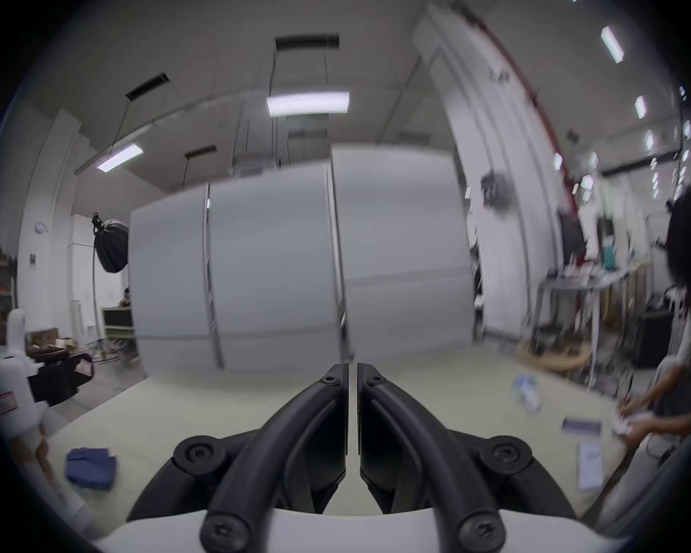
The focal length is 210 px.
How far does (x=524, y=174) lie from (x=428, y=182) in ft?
3.603

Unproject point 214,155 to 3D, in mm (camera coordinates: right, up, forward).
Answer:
(-4595, 4209, 5807)

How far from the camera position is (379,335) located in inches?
63.33

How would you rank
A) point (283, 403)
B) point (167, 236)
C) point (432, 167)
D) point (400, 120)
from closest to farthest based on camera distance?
point (283, 403)
point (167, 236)
point (432, 167)
point (400, 120)

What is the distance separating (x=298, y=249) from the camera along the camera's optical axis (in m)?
1.560

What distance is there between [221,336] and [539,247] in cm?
293.7

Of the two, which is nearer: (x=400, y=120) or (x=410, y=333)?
(x=410, y=333)

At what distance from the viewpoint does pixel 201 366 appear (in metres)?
1.420

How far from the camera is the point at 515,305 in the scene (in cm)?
183.5

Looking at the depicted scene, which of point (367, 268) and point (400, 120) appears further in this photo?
point (400, 120)

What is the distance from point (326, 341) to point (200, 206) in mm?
1509

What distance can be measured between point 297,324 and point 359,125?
22.148 feet

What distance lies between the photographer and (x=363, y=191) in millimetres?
1618

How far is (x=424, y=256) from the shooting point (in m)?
1.675

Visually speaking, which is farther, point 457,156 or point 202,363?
point 457,156

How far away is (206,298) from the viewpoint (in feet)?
4.765

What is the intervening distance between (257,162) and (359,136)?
420.2cm

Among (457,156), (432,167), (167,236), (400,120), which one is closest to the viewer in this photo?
(167,236)

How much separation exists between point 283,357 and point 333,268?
2.553ft

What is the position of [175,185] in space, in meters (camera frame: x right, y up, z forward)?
(-7.187, 3.819, 6.687)

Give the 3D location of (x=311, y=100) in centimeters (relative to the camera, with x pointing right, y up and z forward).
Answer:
(-51.7, 255.7, 241.1)

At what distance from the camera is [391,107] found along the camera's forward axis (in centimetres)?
493.4

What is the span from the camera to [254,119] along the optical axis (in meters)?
4.695
